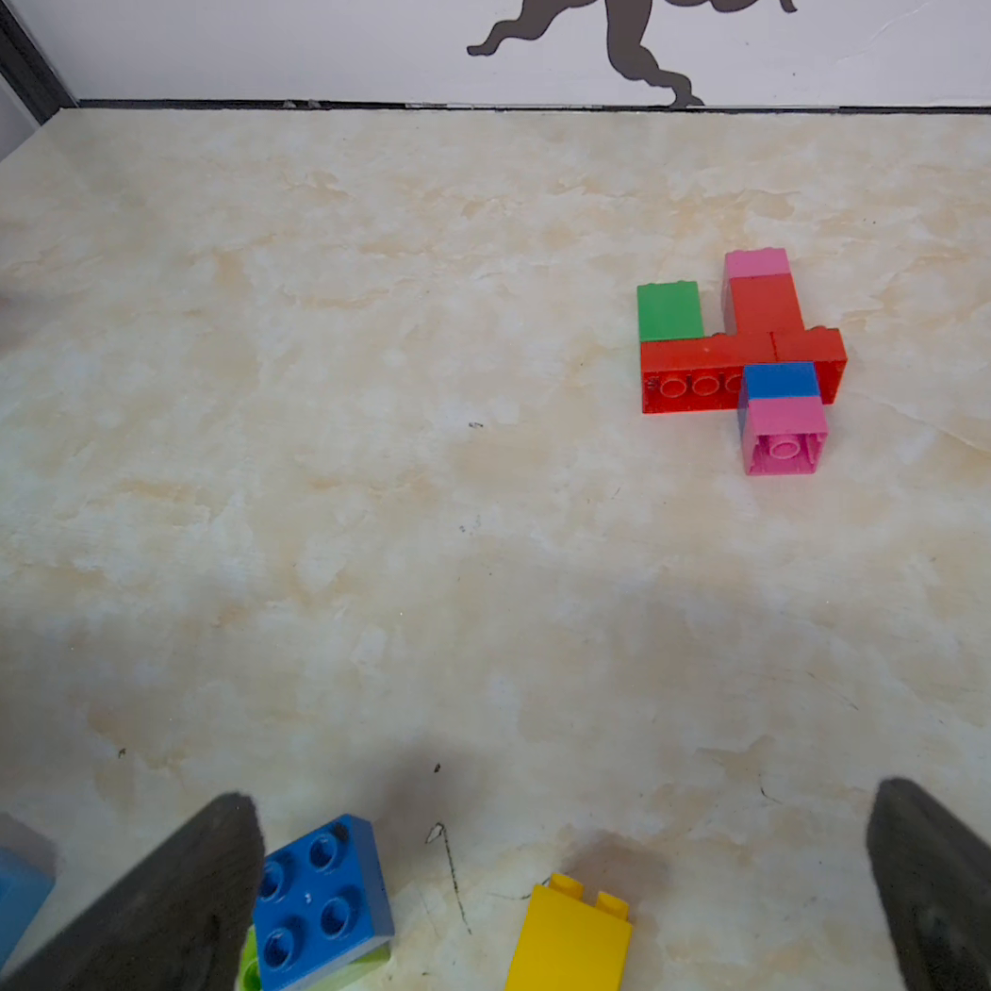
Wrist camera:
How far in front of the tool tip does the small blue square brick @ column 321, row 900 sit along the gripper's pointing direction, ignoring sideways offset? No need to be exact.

Around 5 cm forward.

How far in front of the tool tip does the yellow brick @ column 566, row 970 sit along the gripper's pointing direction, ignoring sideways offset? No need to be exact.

Around 4 cm forward.

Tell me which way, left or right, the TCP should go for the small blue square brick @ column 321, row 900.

From what I can see, left.

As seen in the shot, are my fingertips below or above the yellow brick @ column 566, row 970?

In the shot, the fingertips are above the yellow brick @ column 566, row 970.

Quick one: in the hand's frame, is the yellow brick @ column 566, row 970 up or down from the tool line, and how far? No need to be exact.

Shift 12 cm down.

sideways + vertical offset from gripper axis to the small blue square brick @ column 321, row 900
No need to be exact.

Move 7 cm left and 10 cm down.

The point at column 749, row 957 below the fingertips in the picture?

Yes.

